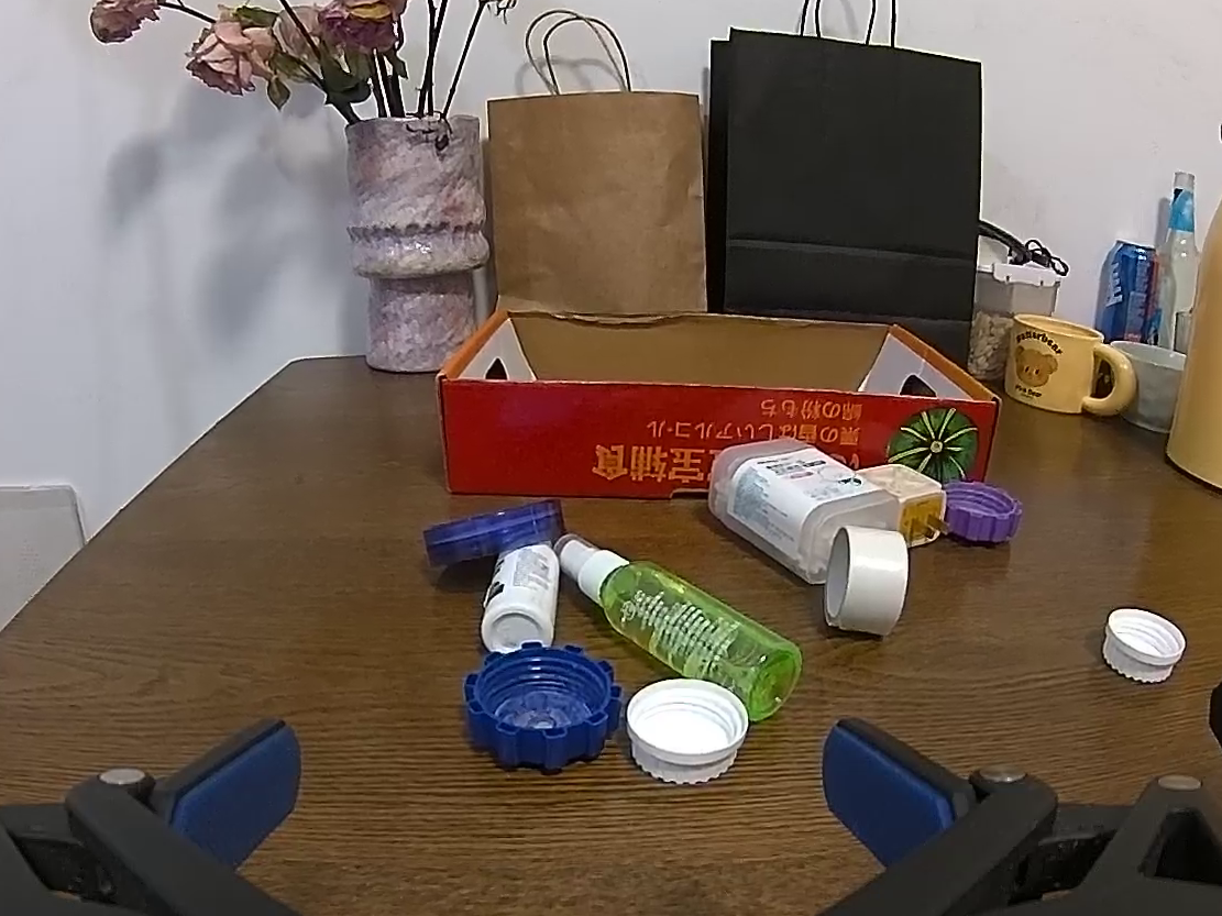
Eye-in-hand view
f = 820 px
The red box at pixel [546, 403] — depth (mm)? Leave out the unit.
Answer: 452
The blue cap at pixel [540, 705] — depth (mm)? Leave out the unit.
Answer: 275
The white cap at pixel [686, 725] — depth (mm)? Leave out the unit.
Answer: 264
